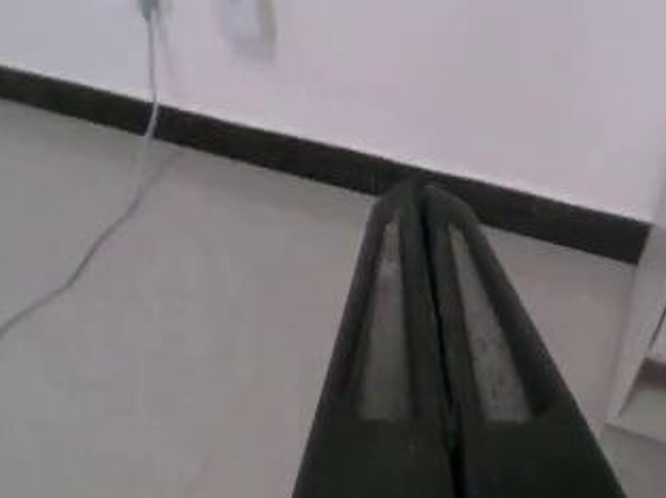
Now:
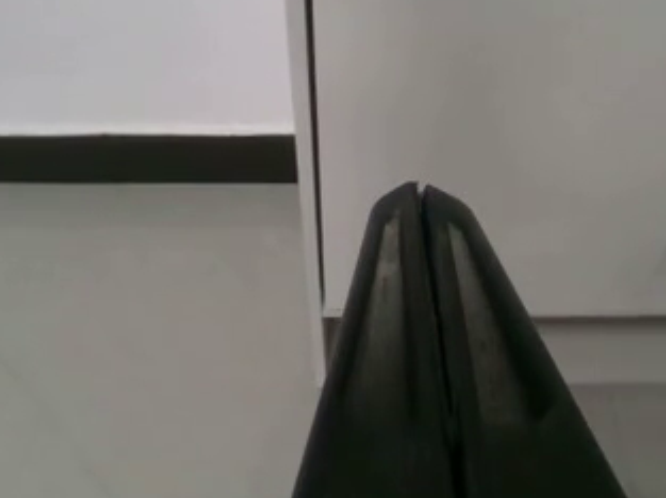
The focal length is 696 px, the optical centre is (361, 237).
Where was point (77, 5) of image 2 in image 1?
[505, 77]
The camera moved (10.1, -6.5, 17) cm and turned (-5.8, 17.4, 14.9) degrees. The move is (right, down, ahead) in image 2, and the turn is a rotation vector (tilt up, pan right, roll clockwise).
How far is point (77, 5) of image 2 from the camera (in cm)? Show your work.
Match in image 1: (505, 77)
Lens distortion: small
Without the rotation = (505, 77) rotated by (5.8, -17.4, -14.9) degrees = (238, -2)
Shift in x = 238 − 77 = 161 px
Pixels from centre = 238 − 361 = -123 px
Depth = (focal length × move right − pixels from centre × move ahead) / shift = (696 × 10.1 − (-123) × 17) / 161 = (7029.6 − (-2091)) / 161 = 9120.6 / 161 = 56.6 cm
